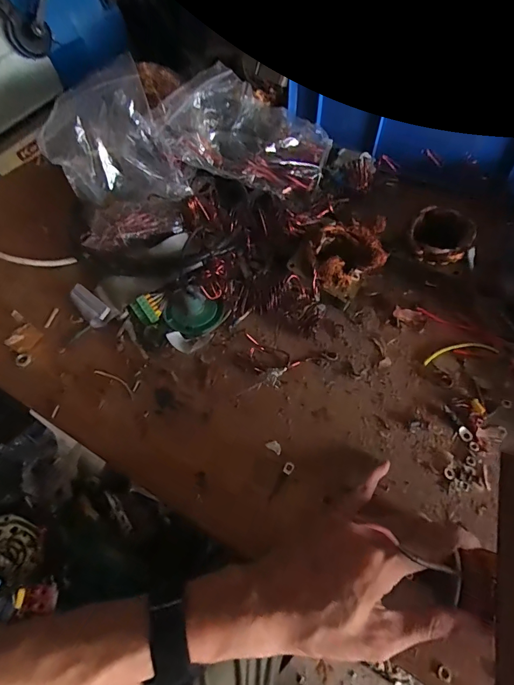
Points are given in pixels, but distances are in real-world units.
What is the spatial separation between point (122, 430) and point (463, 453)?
0.312 metres

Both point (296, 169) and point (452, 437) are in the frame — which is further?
point (296, 169)

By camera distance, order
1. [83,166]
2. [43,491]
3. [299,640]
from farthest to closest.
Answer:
[43,491] → [83,166] → [299,640]

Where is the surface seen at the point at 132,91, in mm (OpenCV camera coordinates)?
(-130, -263, 417)

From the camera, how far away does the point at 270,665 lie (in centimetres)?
42.5

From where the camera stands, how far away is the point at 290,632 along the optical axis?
0.823 feet

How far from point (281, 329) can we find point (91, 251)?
0.239m

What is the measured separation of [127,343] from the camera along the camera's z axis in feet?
1.395

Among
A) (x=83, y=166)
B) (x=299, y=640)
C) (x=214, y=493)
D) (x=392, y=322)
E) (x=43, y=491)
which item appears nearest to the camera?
(x=299, y=640)

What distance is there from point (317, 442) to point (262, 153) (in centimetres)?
37.0

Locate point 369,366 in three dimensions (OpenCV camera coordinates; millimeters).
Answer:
(115, 25, 409)

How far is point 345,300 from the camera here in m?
0.434

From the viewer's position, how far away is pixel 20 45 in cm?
71.8

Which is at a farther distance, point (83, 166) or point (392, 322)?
point (83, 166)

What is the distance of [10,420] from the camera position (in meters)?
1.110

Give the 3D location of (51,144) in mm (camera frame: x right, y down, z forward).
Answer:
(-245, -236, 475)

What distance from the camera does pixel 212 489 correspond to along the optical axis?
348mm

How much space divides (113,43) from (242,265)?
70.4 centimetres

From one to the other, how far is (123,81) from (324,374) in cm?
36.6

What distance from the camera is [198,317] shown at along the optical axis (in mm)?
435

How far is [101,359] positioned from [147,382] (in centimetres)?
5.9

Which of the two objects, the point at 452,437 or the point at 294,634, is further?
the point at 452,437

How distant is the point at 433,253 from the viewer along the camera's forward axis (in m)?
0.430
